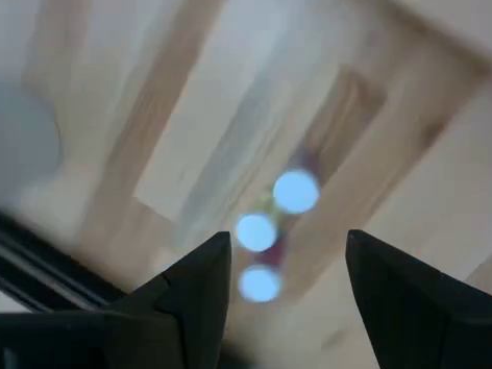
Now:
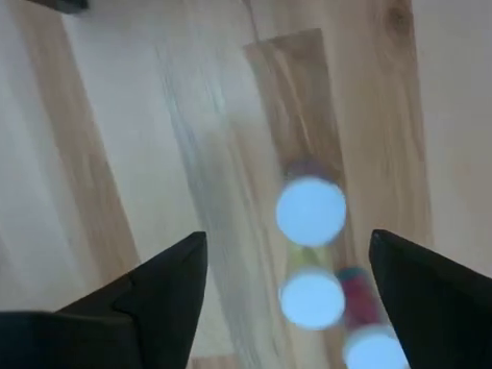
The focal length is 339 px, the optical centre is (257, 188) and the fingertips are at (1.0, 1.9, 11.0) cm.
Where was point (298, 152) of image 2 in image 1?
[314, 149]
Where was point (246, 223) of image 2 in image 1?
[251, 156]
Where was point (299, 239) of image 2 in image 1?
[278, 202]
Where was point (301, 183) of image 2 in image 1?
[304, 176]
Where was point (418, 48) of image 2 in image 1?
[425, 158]
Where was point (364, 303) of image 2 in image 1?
[276, 255]
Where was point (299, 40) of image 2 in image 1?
[374, 92]
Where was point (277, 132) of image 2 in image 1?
[314, 129]
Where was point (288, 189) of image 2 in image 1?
[291, 171]
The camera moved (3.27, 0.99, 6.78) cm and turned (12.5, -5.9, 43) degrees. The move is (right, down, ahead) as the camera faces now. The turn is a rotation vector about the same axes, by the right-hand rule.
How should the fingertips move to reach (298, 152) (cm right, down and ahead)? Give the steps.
In image 1: (314, 149)
Lens distortion: small
With the camera's turn undone = (314, 149) rotated by (-12.5, 5.9, -43) degrees = (331, 175)
Disparity in x = 331 - 298 = 33 px
Pixels from centre = 331 - 257 = 74 px
Depth = (focal length * move right - pixels from centre * move ahead) / disparity = (339 * 3.27 - 74 * 6.78) / 33 = (1108.53 - 501.72) / 33 = 606.81 / 33 = 18.4 cm
Right of the camera = (x - centre x) * depth / focal length = (298 - 257) * 18.4 / 339 = 2.2 cm
Down from the camera = (y - centre y) * depth / focal length = (152 - 188) * 18.4 / 339 = -2.0 cm
Offset = (right, down, depth) - fingertips = (2.2, -2.0, 18.4) - (1.0, 1.9, 11.0) = (1.2, -3.9, 7.4) cm
If I closed now, would that point be between the fingertips? no
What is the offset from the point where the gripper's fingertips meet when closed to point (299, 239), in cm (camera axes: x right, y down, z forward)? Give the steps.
In image 1: (278, 202)
Lens distortion: small
With the camera's turn undone = (278, 202) rotated by (-12.5, 5.9, -43) degrees = (343, 240)
Disparity in x = 343 - 299 = 44 px
Pixels from centre = 343 - 257 = 86 px
Depth = (focal length * move right - pixels from centre * move ahead) / disparity = (339 * 3.27 - 86 * 6.78) / 44 = (1108.53 - 583.08) / 44 = 525.45 / 44 = 11.9 cm
Right of the camera = (x - centre x) * depth / focal length = (299 - 257) * 11.9 / 339 = 1.5 cm
Down from the camera = (y - centre y) * depth / focal length = (239 - 188) * 11.9 / 339 = 1.8 cm
Offset = (right, down, depth) - fingertips = (1.5, 1.8, 11.9) - (1.0, 1.9, 11.0) = (0.5, -0.1, 0.9) cm
If I closed now, would that point be between the fingertips? maybe
